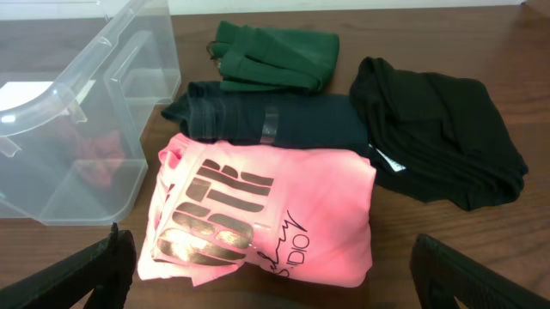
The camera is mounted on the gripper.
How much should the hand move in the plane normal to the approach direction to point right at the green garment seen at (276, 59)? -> Right 0.3 centimeters / up 3.5 centimeters.
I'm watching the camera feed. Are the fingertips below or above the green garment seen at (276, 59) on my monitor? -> Below.
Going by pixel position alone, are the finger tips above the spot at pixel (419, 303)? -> Yes.
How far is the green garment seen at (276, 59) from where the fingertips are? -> Approximately 27.8 centimeters.
